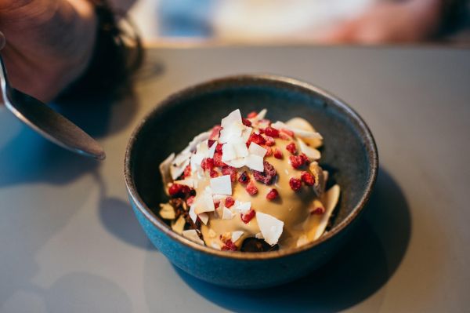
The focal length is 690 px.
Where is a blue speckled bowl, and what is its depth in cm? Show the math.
Position in the image: (207, 113)
Edges: (127, 183), (376, 158)
Span in the image = √((376 − 127)² + (183 − 158)²) = 250 px
Real span ≈ 14.1 cm
Distance = focal length × real span / span in the image = 690 × 14.1 / 250 = 38.9 cm
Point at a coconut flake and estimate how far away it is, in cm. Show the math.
Position in the image: (269, 227)
Edges: (260, 212), (276, 242)
Span in the image = √((276 − 260)² + (242 − 212)²) = 34 px
Real span ≈ 1.8 cm
Distance = focal length × real span / span in the image = 690 × 1.8 / 34 = 36.5 cm
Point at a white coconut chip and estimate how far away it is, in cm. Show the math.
Position in the image: (329, 209)
Edges: (316, 239), (336, 184)
Span in the image = √((336 − 316)² + (239 − 184)²) = 59 px
Real span ≈ 3.2 cm
Distance = focal length × real span / span in the image = 690 × 3.2 / 59 = 37.4 cm
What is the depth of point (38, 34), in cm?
41.8
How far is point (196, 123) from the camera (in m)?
0.416
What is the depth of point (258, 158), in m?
0.357
